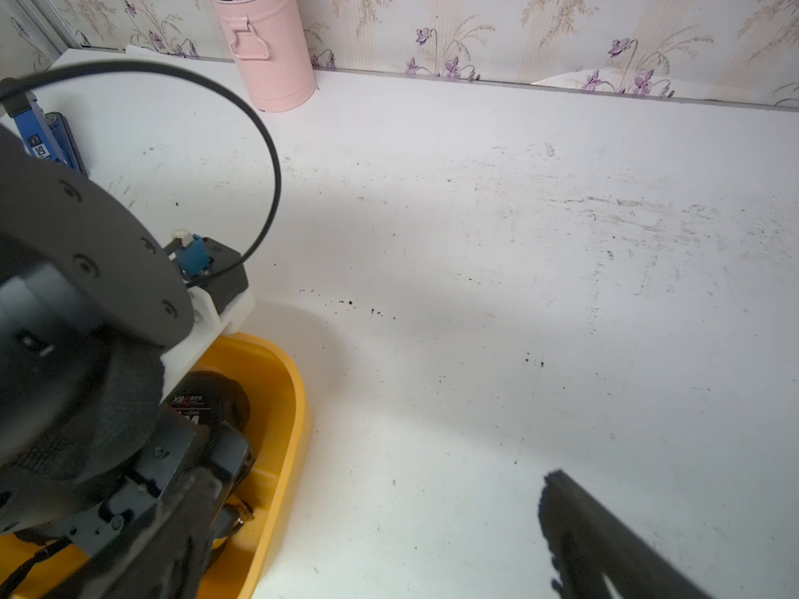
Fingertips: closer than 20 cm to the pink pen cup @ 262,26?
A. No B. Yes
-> A. No
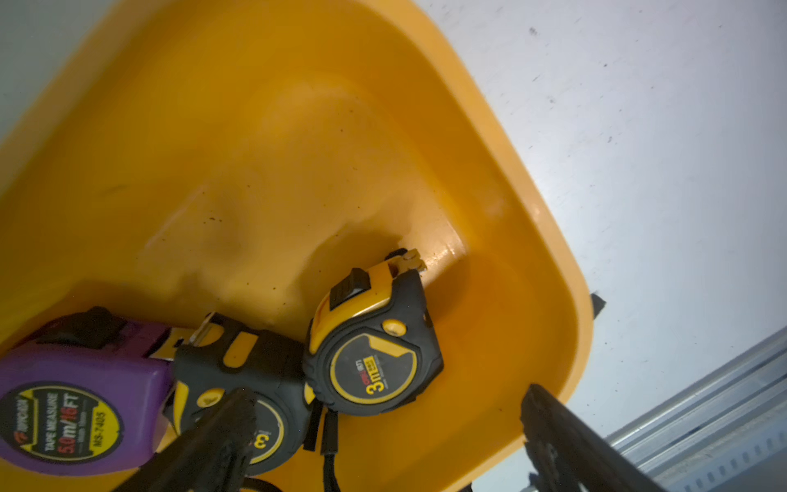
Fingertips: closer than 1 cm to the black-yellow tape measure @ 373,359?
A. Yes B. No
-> B. No
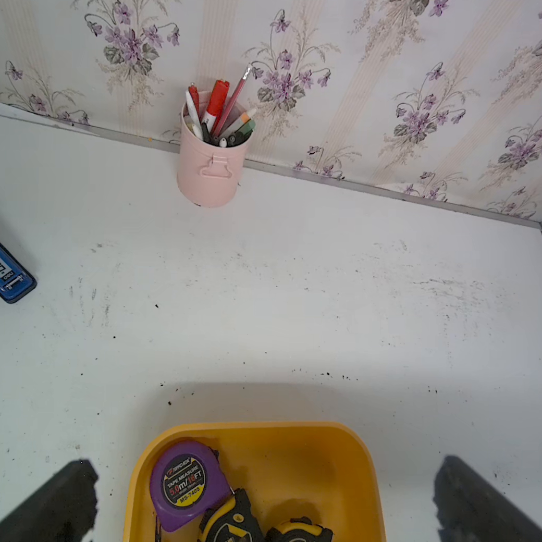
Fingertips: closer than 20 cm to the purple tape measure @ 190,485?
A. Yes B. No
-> B. No
